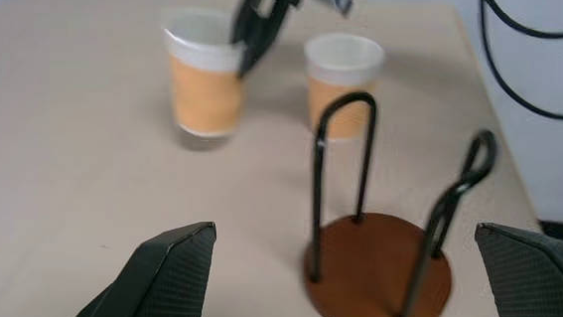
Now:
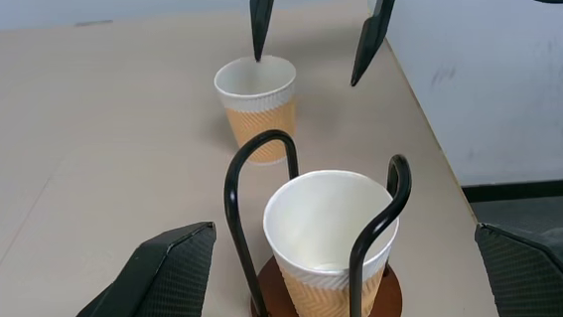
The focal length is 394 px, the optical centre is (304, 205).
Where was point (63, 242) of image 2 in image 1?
[138, 177]
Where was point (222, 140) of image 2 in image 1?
[298, 116]
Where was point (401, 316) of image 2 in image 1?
[450, 301]
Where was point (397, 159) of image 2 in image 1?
[485, 132]
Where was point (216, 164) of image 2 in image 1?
[288, 132]
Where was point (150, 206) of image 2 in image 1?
[221, 159]
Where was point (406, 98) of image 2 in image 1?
[482, 102]
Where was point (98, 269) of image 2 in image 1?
[167, 206]
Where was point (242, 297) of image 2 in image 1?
[297, 255]
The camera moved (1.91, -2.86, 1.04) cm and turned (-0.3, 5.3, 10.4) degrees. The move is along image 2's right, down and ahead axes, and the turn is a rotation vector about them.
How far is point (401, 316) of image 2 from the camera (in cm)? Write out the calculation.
Same point in image 1: (450, 301)
Lens distortion: small
Without the rotation = (450, 301) rotated by (0.3, -5.3, -10.4) degrees = (424, 272)
Disparity in y = 272 - 316 = -44 px
Pixels from centre = 272 - 205 = 67 px
Depth = (focal length × move down - pixels from centre × move ahead) / disparity = (394 × (-2.86) - 67 × 1.04) / (-44) = (-1126.84 - 69.68) / (-44) = -1196.52 / (-44) = 27.2 cm
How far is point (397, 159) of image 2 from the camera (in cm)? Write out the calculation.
Same point in image 1: (485, 132)
Lens distortion: small
Without the rotation = (485, 132) rotated by (0.3, -5.3, -10.4) degrees = (427, 105)
Disparity in y = 105 - 159 = -54 px
Pixels from centre = 105 - 205 = -100 px
Depth = (focal length × move down - pixels from centre × move ahead) / disparity = (394 × (-2.86) - (-100) × 1.04) / (-54) = (-1126.84 - (-104)) / (-54) = -1022.84 / (-54) = 18.9 cm
